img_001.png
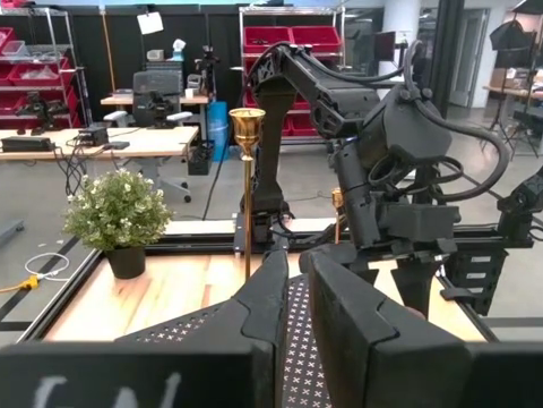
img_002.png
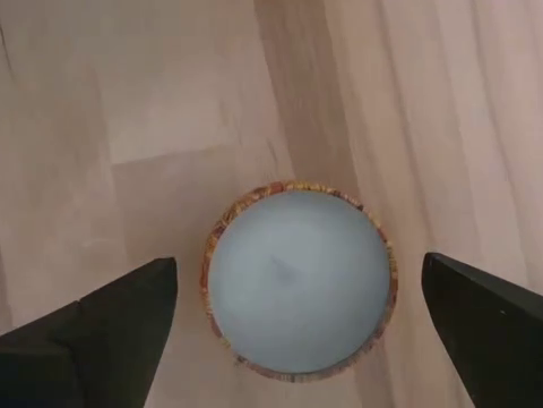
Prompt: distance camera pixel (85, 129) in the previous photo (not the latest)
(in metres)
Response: 2.33 meters

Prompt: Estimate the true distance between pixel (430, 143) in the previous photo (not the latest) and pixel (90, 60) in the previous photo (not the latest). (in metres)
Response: 4.69 meters

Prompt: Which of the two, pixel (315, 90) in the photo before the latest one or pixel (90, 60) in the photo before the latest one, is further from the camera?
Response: Pixel (90, 60) in the photo before the latest one

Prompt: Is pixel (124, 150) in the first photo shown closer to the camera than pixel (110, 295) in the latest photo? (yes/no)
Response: No

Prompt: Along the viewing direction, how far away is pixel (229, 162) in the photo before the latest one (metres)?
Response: 4.41 meters

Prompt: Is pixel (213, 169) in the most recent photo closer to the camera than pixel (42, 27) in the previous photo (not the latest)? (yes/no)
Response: Yes

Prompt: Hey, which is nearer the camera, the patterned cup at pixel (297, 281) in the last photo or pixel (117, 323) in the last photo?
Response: Pixel (117, 323) in the last photo

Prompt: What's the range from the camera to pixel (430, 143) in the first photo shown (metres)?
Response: 0.33 meters

